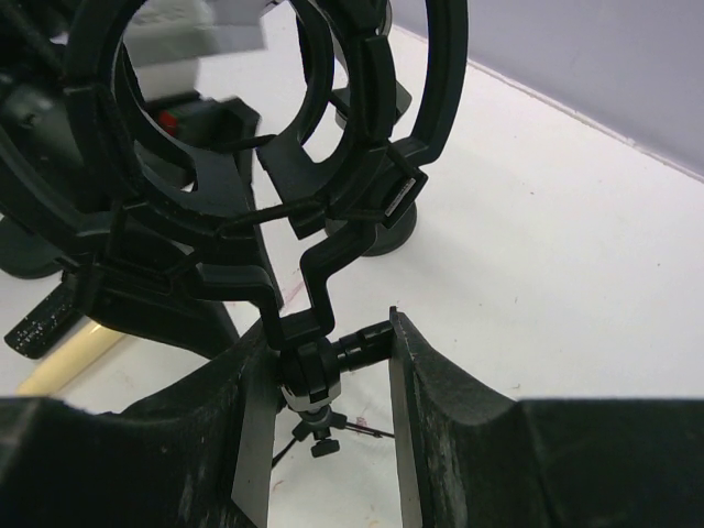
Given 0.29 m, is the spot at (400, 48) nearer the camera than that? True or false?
False.

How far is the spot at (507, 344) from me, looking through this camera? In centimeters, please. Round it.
Approximately 43 cm.

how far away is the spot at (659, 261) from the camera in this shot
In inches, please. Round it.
Approximately 18 in.

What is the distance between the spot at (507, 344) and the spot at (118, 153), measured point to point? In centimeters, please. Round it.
Approximately 41 cm.

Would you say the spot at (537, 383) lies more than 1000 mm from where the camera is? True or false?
False.

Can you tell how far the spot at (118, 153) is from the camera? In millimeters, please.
Approximately 87 mm.

